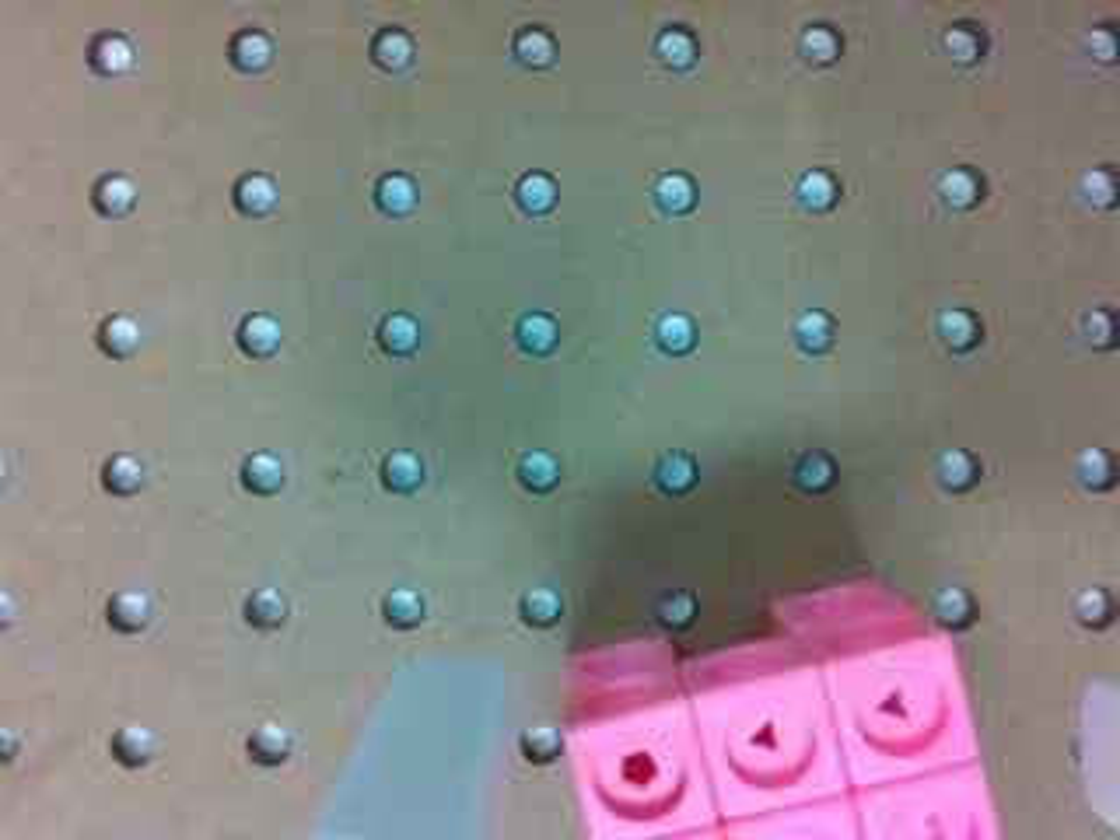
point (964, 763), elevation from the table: 4 centimeters
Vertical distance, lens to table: 19 centimeters
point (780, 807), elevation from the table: 4 centimeters
